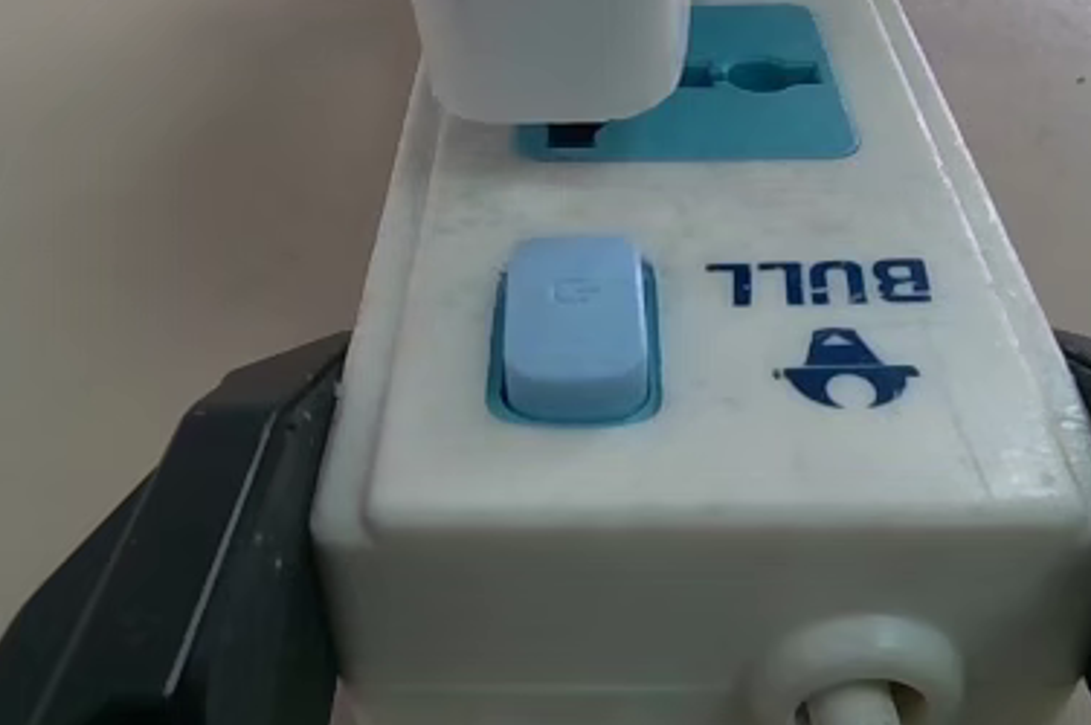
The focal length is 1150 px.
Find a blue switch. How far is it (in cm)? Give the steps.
Location: (573, 297)
Endpoints: (500, 329), (651, 329)
Size in pixels = 651 - 500 = 151 px
Actual size ≈ 1.1 cm
Distance = focal length · actual size / size in pixels = 1150 · 1.1 / 151 = 8.4 cm
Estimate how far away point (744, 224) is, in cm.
9.9
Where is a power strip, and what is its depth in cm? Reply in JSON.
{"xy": [863, 488], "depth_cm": 7.7}
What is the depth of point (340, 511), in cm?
7.7
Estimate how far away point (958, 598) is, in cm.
7.9
